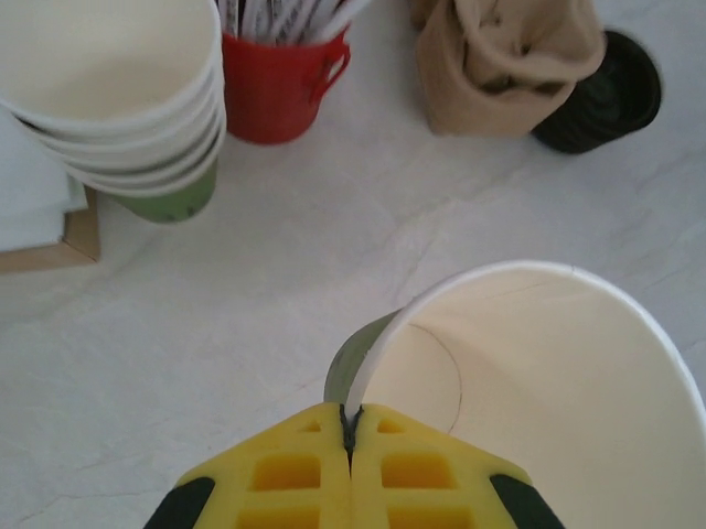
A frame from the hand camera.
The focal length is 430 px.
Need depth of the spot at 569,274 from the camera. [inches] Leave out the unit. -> 3.9
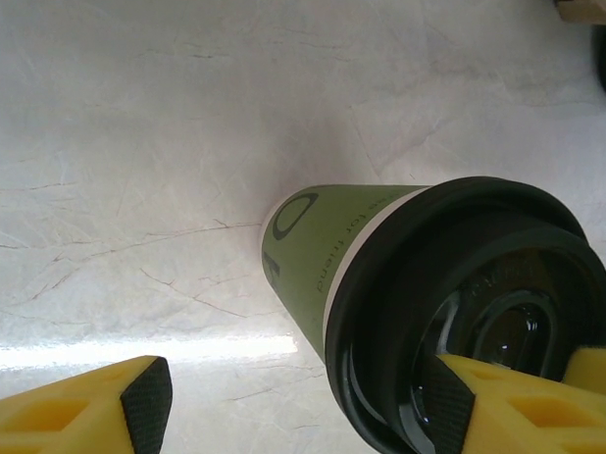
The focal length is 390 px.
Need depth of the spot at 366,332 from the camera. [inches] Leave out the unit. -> 3.9
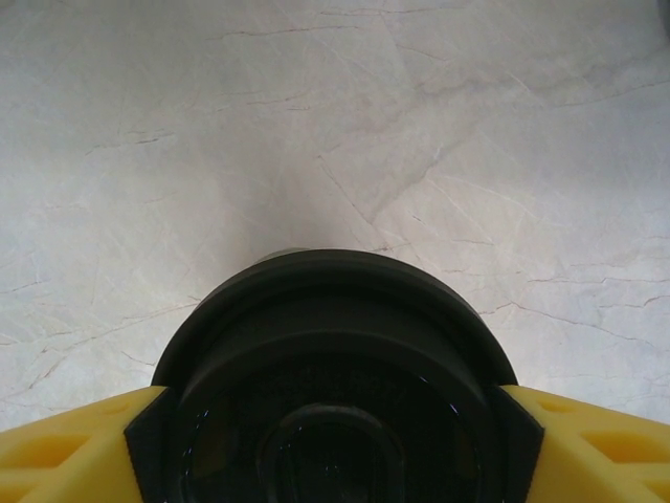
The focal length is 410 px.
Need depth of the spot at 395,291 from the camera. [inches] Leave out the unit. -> 3.7
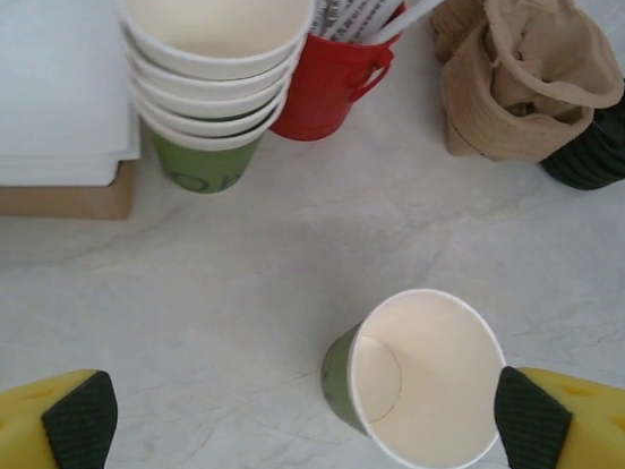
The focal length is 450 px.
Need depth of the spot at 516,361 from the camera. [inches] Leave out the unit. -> 14.3
